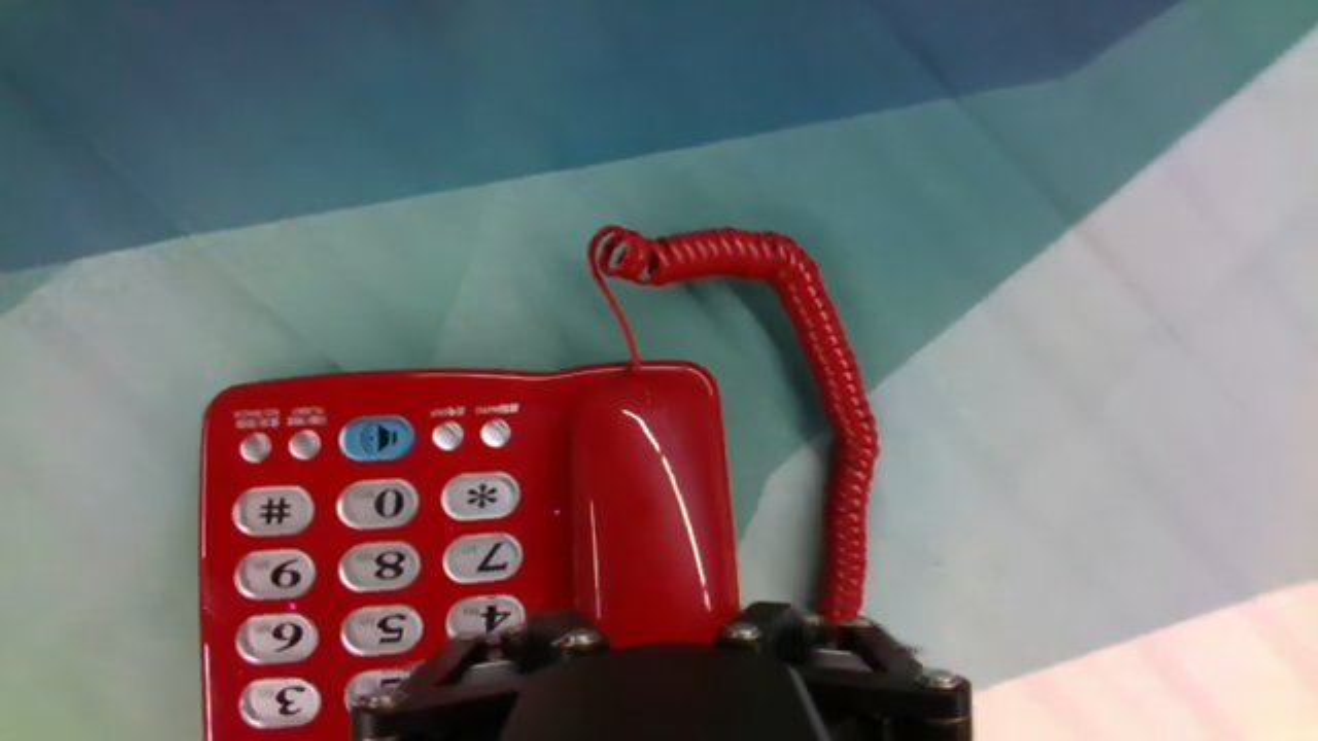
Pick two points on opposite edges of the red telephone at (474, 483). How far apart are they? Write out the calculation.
Actual size ≈ 21.1 cm
Edge pixels: (200, 549), (863, 390)
Size in the image = √((863 − 200)² + (549 − 390)²) = 682 px
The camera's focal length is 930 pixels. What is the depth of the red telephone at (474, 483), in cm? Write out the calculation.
Depth = focal length × actual size / size in the image = 930 × 21.1 / 682 = 28.8 cm
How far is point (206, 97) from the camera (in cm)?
29.2
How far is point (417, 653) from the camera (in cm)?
27.2
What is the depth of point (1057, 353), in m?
0.326
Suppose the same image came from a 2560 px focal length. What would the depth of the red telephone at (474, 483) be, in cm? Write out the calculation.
Depth = focal length × actual size / size in the image = 2560 × 21.1 / 682 = 79.2 cm
